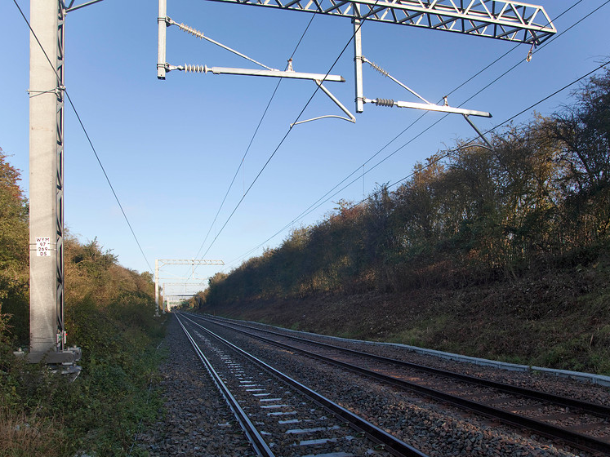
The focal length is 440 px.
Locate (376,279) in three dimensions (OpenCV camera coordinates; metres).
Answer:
(5.28, 3.75, 32.06)

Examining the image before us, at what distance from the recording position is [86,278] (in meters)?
21.1

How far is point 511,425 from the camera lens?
665 cm

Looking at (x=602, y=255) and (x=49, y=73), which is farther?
(x=602, y=255)

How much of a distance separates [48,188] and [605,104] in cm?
1708

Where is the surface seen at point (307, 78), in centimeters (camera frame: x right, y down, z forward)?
(6, -358, 1046)

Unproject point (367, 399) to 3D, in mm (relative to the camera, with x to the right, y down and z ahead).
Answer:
(1284, 3487, 8905)

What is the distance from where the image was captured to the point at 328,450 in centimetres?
613

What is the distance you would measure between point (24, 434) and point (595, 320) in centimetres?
1355

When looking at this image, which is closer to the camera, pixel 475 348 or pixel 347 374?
pixel 347 374

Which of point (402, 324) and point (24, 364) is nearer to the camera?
point (24, 364)

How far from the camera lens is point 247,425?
7.32 metres

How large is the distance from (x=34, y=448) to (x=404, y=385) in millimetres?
7200

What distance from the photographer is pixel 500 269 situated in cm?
2031

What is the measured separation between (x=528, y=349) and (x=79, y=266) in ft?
77.0

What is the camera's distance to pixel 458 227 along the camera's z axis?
24.4m

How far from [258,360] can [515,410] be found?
9.89 metres

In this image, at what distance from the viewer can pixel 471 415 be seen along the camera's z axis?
24.2ft

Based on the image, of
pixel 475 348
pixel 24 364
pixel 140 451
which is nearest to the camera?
pixel 140 451

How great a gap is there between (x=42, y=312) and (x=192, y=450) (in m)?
4.65

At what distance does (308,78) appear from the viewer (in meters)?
10.5

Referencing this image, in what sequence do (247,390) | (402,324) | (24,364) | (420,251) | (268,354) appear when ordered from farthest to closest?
(420,251) > (402,324) > (268,354) > (247,390) > (24,364)

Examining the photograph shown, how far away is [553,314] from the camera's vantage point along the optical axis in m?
14.3
